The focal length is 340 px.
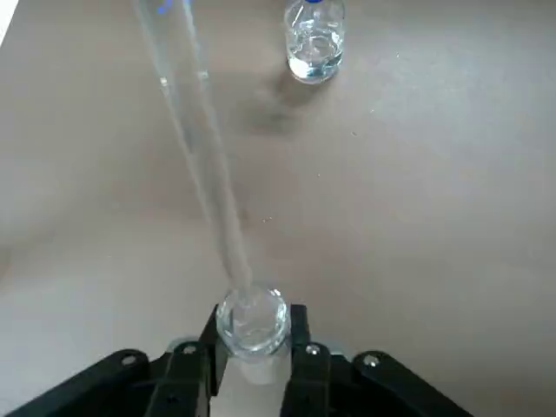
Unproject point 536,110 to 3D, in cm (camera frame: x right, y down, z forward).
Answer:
(24.6, -9.8, 32.0)

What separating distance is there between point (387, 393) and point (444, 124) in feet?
0.995

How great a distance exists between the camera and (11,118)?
385mm

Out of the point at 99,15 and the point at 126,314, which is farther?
the point at 99,15

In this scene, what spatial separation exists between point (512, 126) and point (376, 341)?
0.240m

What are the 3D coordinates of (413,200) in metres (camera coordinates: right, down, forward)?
(0.124, -0.012, 0.313)

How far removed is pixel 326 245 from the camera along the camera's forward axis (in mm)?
311

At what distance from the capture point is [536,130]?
315 millimetres

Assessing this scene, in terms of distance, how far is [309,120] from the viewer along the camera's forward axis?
34.3 cm

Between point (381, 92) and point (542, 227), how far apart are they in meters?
0.192

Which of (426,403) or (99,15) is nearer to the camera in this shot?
(426,403)

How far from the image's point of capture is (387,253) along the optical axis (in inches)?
11.96

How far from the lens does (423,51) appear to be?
34.8cm

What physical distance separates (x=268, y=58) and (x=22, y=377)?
0.398m

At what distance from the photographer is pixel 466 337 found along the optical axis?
0.280 m

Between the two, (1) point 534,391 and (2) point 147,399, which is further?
(1) point 534,391

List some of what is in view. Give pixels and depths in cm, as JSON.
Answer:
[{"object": "sample vial", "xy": [253, 326], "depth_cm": 12.2}]

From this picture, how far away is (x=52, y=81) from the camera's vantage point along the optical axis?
39.1 centimetres
